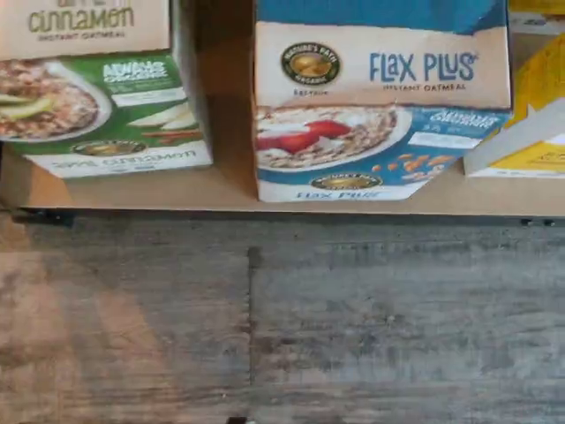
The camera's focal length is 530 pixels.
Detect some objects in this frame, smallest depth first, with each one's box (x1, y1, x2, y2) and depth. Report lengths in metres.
1. blue oatmeal box: [254, 0, 512, 202]; 0.255 m
2. green oatmeal box: [0, 0, 212, 178]; 0.266 m
3. yellow box: [464, 34, 565, 178]; 0.347 m

